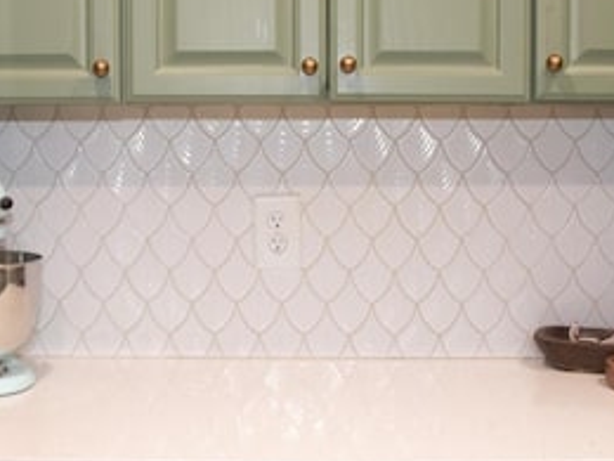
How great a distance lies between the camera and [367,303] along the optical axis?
181 cm

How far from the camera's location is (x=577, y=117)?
70.9 inches

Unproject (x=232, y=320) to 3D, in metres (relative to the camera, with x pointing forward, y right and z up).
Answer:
(1.80, -0.16, -0.19)

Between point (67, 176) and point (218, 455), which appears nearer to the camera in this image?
point (218, 455)

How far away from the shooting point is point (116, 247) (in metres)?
1.78

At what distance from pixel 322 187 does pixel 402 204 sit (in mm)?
174

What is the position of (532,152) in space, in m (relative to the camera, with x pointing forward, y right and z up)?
(1.80, 0.48, 0.17)

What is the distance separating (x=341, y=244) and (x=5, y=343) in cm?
71

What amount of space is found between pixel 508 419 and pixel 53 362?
0.93 meters

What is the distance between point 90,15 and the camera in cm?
144

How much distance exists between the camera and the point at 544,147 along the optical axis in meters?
1.80

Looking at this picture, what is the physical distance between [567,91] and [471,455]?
0.65 metres

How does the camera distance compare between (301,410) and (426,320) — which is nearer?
(301,410)

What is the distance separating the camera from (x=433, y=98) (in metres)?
1.47

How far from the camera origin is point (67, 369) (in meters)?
1.70

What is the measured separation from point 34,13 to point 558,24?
91cm

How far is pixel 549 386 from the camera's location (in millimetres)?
1637

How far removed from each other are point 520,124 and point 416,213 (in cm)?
29

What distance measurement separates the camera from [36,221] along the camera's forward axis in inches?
69.5

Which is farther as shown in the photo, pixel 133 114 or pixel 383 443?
pixel 133 114

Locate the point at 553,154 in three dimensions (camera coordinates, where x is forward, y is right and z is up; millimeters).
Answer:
(1806, 521, 161)
